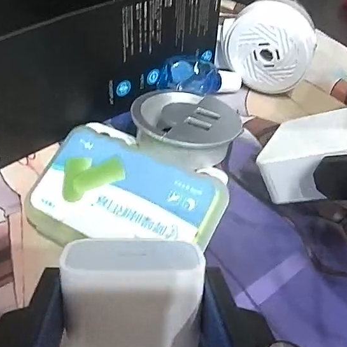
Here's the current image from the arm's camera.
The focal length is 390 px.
Would the open black box at column 59, row 51 be farther from the viewpoint than the small white wall charger at column 132, row 314? (Y/N) Answer: Y
please estimate depth for the green earplug case at column 128, row 192
Use centimeters. Leave out the unit. Answer: 16.3
Which one's nearer, the point at column 62, row 132 or the point at column 245, row 0? Answer: point at column 62, row 132
What distance is the point at column 5, row 302 from the camera at? Use centimeters. Leave out the unit. Answer: 14.8
